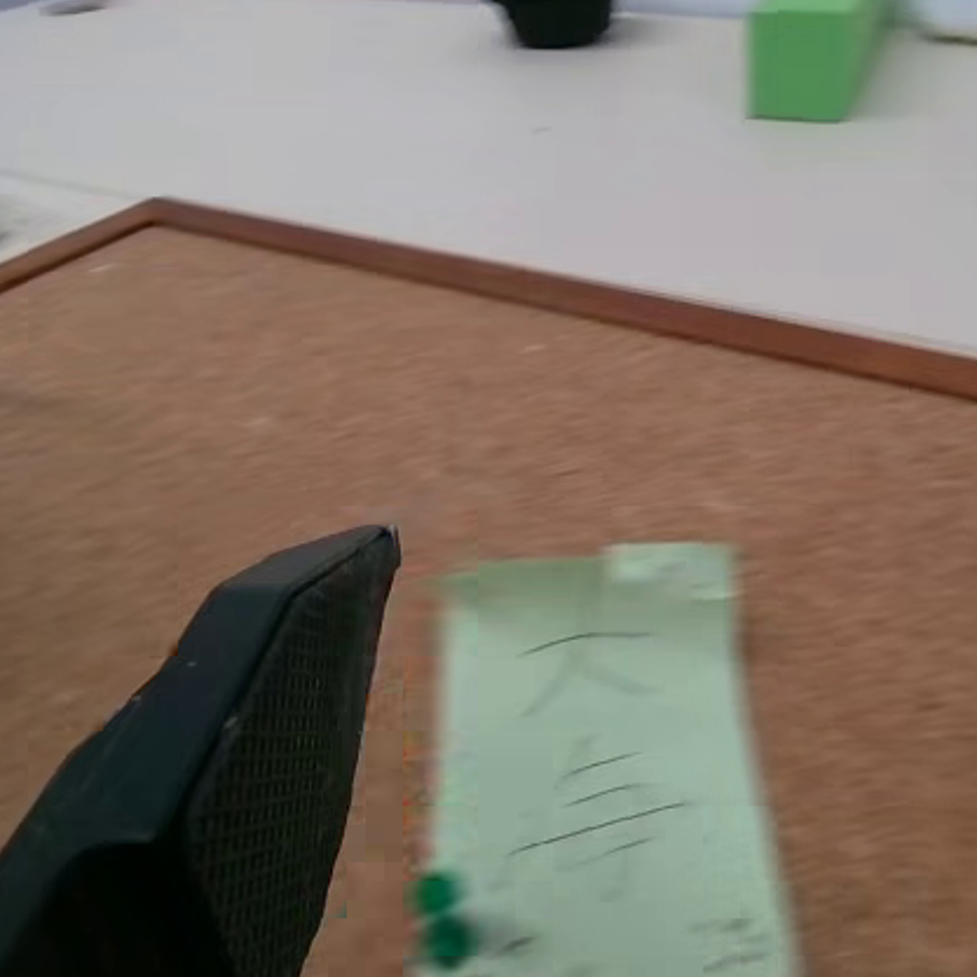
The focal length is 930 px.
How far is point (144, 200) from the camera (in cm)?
40.4
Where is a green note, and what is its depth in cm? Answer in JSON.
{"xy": [605, 786], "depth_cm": 14.4}
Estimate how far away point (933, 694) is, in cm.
15.5
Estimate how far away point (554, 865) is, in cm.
13.4
